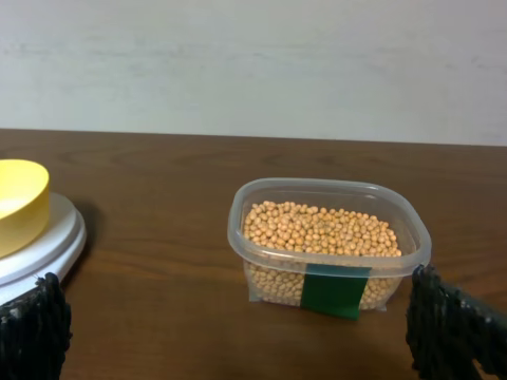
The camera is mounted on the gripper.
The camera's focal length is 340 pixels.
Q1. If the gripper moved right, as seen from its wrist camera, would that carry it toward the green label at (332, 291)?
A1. Yes

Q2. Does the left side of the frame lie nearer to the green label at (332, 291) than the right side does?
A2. No

